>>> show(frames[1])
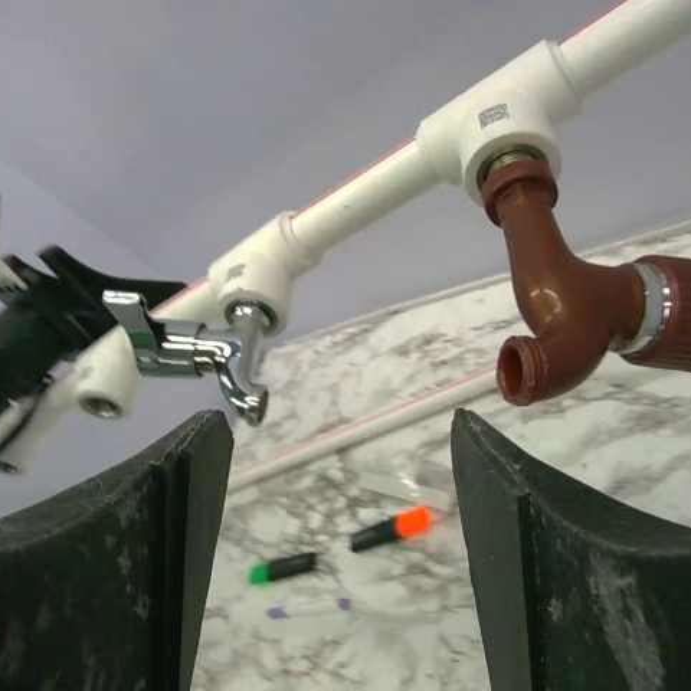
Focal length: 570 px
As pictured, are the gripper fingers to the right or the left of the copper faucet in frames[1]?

Left.

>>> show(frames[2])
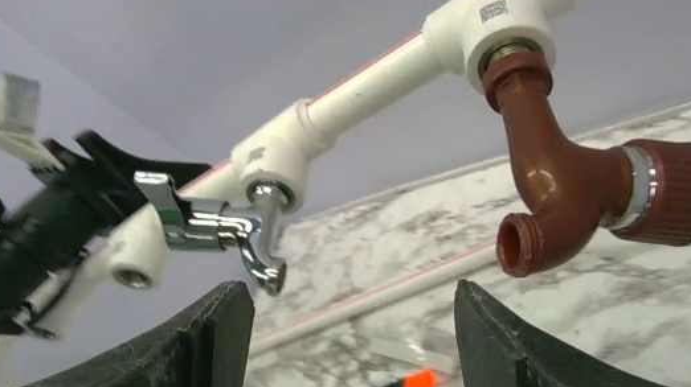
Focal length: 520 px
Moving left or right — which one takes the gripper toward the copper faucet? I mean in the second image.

Right.

